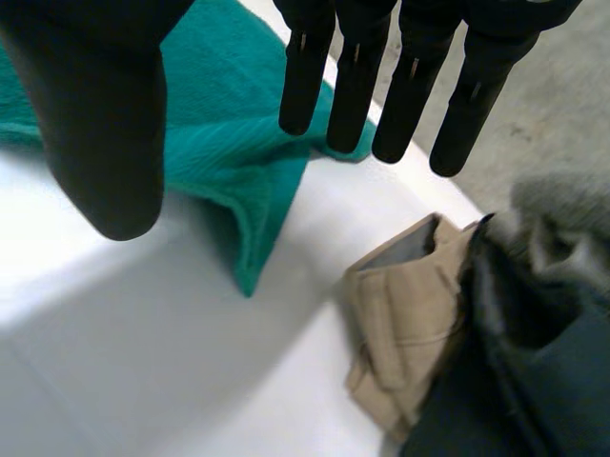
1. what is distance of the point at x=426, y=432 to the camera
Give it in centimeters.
15.8 centimeters
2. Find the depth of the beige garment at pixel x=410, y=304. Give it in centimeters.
18.0 centimeters
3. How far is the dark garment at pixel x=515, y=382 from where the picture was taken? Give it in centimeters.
13.9 centimeters
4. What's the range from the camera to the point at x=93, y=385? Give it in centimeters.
12.6 centimeters
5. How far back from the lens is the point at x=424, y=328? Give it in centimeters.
17.8 centimeters
